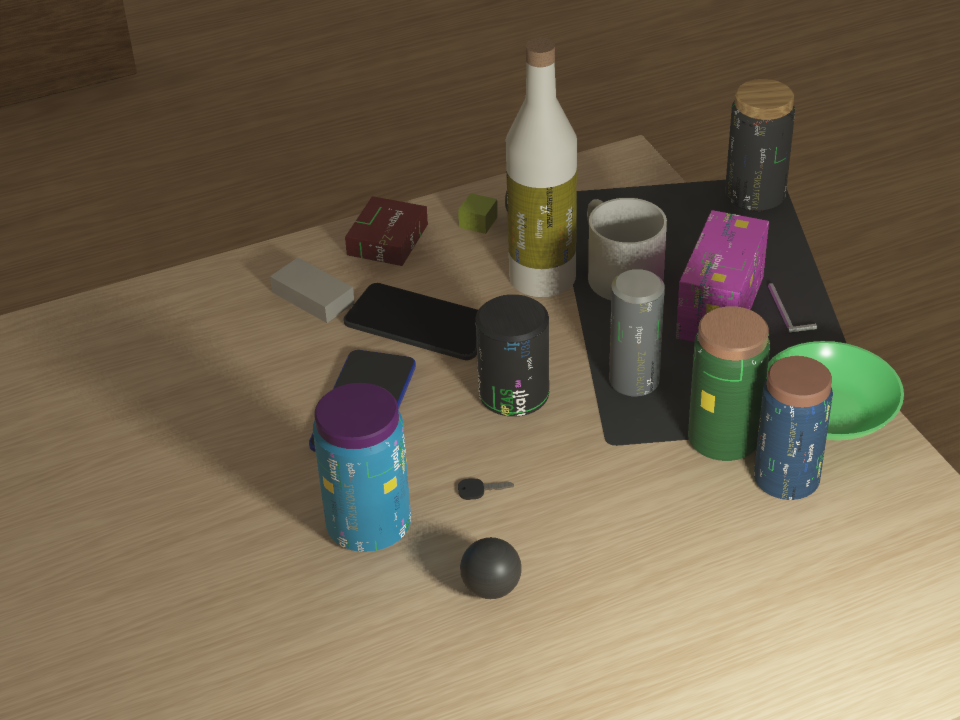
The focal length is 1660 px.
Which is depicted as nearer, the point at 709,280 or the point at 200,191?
the point at 709,280

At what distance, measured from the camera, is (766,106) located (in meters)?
1.877

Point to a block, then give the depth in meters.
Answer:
(312,290), 1.849 meters

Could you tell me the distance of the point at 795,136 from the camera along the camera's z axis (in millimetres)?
3450

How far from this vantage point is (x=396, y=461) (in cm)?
152.4

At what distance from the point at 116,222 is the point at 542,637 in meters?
2.030

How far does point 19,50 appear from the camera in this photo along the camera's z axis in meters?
3.565

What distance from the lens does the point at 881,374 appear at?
171.2cm

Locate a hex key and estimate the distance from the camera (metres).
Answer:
(786, 316), 1.815 metres

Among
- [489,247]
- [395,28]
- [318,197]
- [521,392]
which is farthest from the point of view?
[395,28]

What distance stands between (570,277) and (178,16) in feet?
7.573

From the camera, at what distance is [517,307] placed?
66.13 inches

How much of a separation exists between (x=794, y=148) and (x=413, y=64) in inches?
34.57

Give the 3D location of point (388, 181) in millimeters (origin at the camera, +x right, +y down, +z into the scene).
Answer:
(-186, -363, 3376)

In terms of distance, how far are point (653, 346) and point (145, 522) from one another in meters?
0.537

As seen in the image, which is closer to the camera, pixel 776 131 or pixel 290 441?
pixel 290 441

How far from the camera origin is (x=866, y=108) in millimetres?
3520

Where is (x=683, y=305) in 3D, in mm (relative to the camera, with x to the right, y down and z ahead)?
(217, -58, 1768)

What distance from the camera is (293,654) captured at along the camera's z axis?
1496 millimetres
